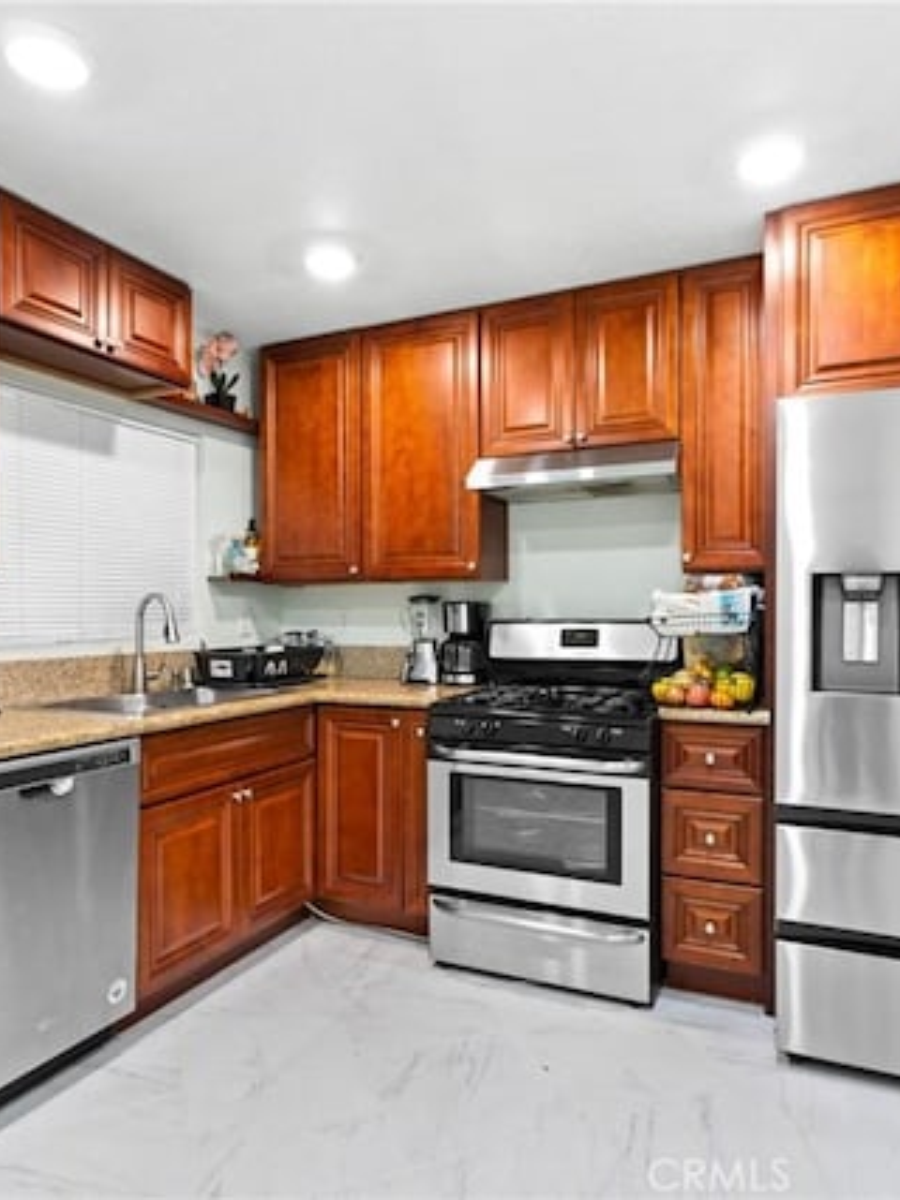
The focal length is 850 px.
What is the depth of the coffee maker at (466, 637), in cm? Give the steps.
Edges: (466, 599), (460, 684)
Physical size ~ 36.9 cm
Apparent size = sqrt((466 - 460)**2 + (684 - 599)**2) = 85 px
Depth = focal length * physical size / apparent size = 850 * 36.9 / 85 = 369.0 cm
